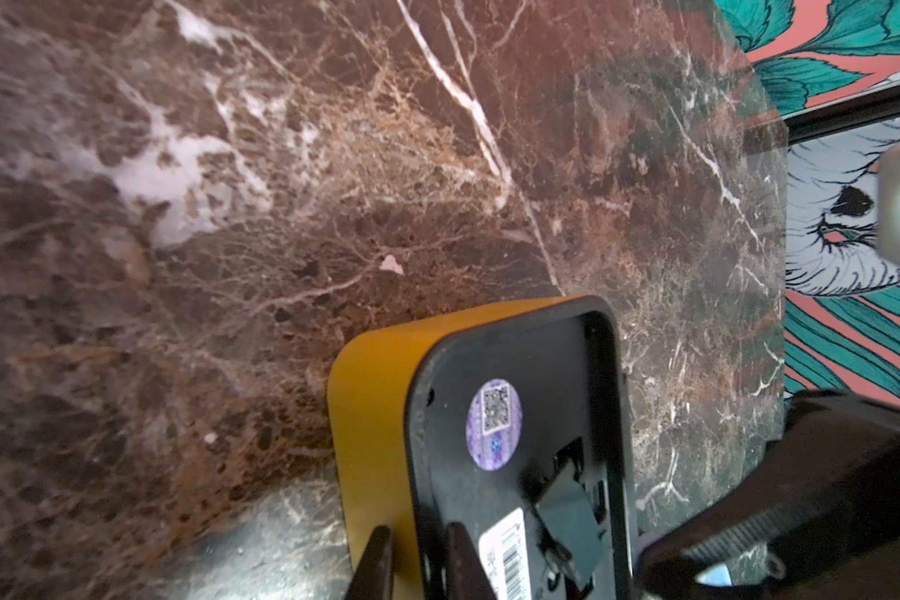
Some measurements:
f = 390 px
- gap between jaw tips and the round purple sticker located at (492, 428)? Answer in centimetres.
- 3.4 centimetres
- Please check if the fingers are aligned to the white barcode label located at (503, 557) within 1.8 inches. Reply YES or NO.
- YES
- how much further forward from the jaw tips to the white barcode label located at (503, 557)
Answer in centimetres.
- 0.8 centimetres
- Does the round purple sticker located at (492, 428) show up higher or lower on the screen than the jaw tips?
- higher
